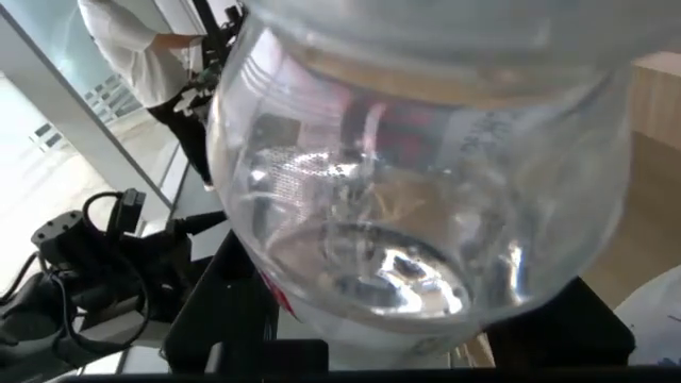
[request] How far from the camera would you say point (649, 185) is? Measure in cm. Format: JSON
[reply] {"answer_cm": 53.6}
